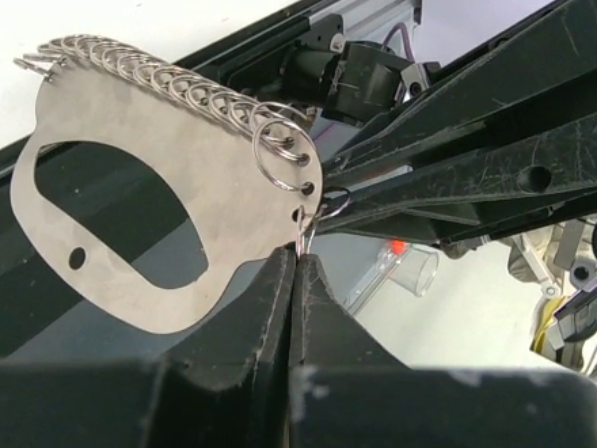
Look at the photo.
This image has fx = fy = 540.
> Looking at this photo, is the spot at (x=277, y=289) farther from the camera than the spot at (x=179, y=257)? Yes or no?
no
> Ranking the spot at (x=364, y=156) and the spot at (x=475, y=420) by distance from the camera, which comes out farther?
the spot at (x=364, y=156)
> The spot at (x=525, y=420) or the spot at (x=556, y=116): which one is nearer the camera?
the spot at (x=525, y=420)
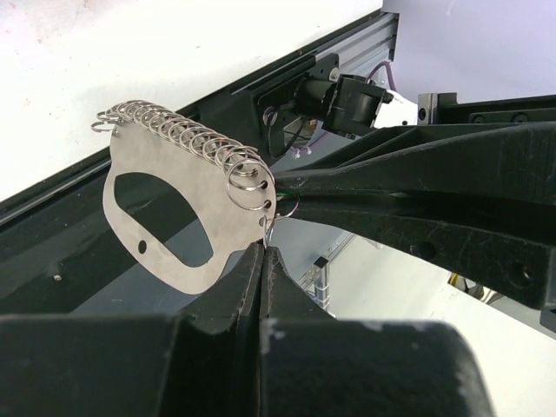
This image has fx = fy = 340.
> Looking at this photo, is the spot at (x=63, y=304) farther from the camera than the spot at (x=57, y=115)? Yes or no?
yes
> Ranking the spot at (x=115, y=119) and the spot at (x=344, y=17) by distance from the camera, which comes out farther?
the spot at (x=344, y=17)
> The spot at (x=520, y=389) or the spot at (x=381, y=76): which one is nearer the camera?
the spot at (x=381, y=76)
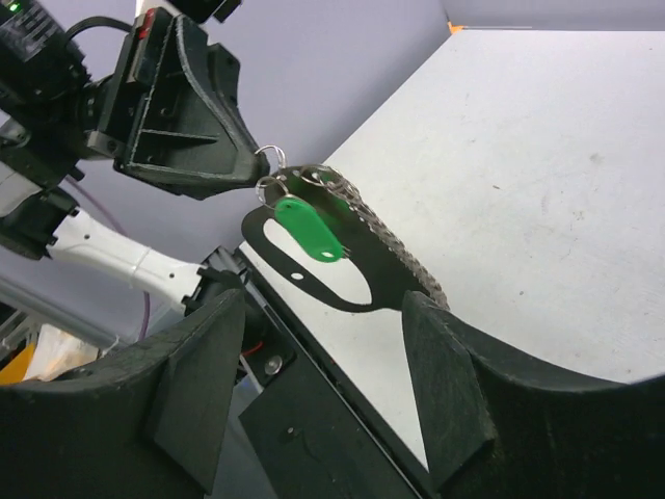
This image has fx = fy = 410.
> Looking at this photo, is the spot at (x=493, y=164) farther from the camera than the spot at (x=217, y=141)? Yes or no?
yes
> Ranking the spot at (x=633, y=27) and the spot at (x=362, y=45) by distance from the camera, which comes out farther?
the spot at (x=362, y=45)
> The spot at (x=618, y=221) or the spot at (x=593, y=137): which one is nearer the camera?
the spot at (x=618, y=221)
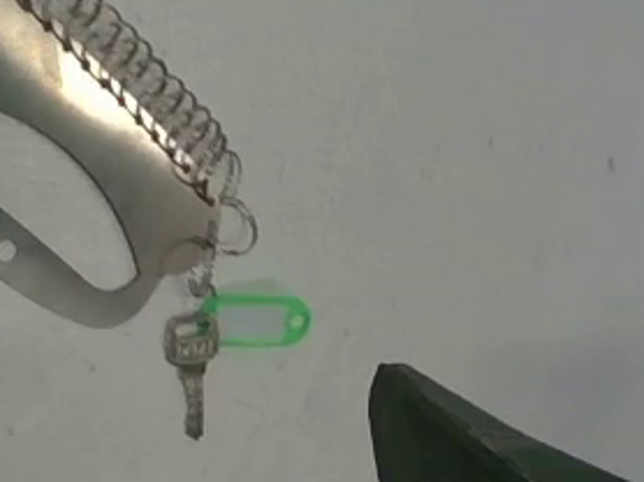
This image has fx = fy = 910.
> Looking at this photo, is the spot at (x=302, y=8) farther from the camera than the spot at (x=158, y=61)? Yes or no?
yes
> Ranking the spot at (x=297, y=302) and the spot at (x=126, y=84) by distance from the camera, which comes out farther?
the spot at (x=297, y=302)
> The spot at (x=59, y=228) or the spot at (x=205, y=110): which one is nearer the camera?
the spot at (x=59, y=228)
